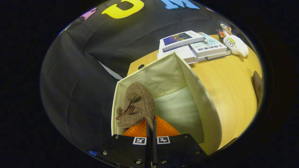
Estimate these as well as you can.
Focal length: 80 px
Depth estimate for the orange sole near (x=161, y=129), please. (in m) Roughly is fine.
0.09

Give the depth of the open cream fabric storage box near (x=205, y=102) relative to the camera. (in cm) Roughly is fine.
10

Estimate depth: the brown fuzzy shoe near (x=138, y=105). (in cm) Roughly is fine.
13

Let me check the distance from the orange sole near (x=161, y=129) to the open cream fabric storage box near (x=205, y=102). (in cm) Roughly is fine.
8

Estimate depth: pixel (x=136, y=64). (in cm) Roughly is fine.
61

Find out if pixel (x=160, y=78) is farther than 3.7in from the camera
yep

